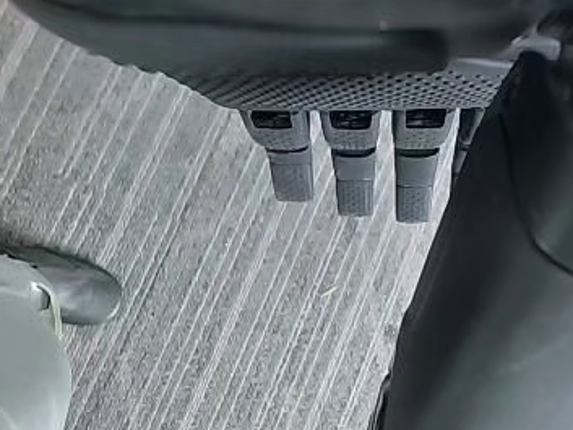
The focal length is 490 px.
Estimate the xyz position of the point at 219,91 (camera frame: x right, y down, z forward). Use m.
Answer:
(-0.013, -0.024, 0.100)

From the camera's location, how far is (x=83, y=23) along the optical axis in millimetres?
66

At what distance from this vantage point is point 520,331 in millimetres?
60

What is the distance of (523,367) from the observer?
62 millimetres

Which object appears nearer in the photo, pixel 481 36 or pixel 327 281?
pixel 481 36

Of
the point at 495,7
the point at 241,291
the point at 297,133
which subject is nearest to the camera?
the point at 495,7

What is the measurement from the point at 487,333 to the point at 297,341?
576 mm

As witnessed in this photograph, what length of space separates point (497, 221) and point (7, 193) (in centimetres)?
57.4

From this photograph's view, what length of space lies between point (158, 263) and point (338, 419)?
0.299m

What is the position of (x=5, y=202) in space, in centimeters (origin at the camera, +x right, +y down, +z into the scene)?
(-26.9, -1.4, 55.2)

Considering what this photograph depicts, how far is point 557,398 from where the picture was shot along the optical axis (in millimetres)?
62

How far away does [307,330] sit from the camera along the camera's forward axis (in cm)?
62.4

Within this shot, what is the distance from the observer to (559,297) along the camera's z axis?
0.056 metres

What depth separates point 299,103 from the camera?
0.106 meters

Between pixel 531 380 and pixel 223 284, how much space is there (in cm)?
54.7

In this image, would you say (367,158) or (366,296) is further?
(366,296)

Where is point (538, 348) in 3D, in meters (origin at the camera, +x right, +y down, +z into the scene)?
(0.033, 0.018, 0.060)

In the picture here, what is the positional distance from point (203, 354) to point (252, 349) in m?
0.054

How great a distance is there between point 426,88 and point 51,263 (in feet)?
1.709

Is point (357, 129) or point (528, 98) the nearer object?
point (528, 98)

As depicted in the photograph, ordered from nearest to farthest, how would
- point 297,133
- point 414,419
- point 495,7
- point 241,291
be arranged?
point 495,7 < point 414,419 < point 297,133 < point 241,291

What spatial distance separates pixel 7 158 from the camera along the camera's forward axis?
21.63 inches

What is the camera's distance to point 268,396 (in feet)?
2.029
